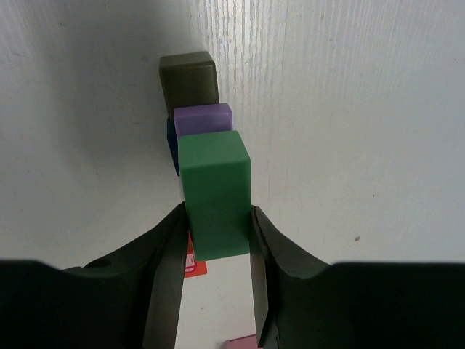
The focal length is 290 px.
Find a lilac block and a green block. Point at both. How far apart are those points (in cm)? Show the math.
Lilac block: pixel (203, 118), depth: about 14.6 cm
Green block: pixel (214, 193), depth: about 12.7 cm
Difference across the image: about 3.8 cm
Depth difference = 14.6 - 12.7 = 1.9 cm
Straight-line distance = sqrt(difference across the image^2 + depth difference^2) = sqrt(3.8^2 + 1.9^2) = 4.2 cm
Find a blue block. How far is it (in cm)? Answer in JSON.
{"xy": [172, 149], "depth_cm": 16.7}
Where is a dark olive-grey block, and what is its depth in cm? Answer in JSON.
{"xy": [189, 80], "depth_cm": 14.7}
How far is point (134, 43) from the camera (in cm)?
16.0
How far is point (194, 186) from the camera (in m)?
0.124
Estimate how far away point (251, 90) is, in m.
0.187
